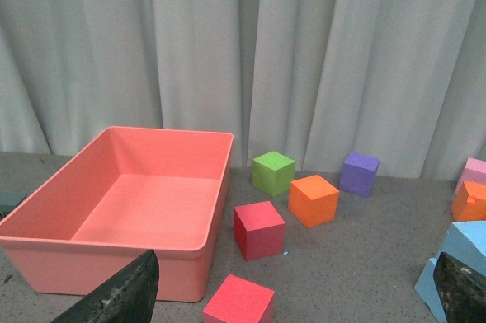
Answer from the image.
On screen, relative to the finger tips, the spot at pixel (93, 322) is lower.
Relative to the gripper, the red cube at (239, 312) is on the left.
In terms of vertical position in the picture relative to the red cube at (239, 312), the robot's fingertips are further up.
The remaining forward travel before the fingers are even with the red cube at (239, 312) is 16.7 cm.
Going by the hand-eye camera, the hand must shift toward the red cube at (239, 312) down.
